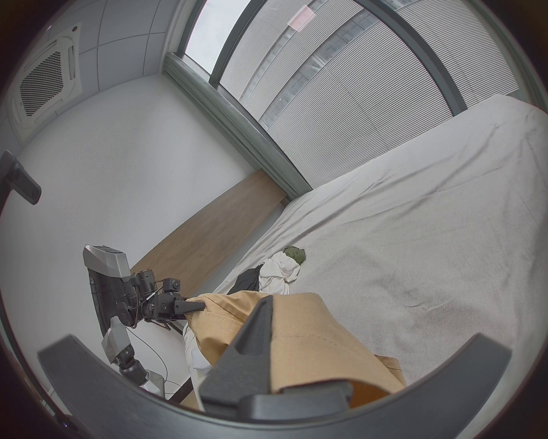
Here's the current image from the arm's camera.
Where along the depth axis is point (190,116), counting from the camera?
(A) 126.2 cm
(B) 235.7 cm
A

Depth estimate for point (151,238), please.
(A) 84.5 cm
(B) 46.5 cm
A

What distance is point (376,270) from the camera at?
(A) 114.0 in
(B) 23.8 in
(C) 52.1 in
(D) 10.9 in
D

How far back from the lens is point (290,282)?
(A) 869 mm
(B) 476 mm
B

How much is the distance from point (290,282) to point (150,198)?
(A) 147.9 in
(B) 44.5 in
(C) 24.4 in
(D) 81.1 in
B

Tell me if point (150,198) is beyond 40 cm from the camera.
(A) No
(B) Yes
B

